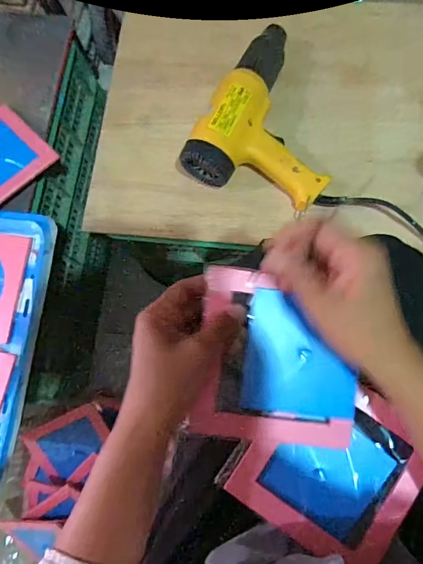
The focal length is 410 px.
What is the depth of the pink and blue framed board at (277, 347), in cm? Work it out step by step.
Edges: (254, 269), (254, 442)
Real span ≈ 14.9 cm
Span in the image = 442 - 269 = 173 px
Distance from the camera = focal length × real span / span in the image = 410 × 14.9 / 173 = 35.3 cm
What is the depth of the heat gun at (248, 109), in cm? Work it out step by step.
Edges: (283, 28), (193, 178)
Real span ≈ 23.5 cm
Span in the image = √((283 - 193)² + (178 - 28)²) = 175 px
Distance from the camera = focal length × real span / span in the image = 410 × 23.5 / 175 = 55.1 cm
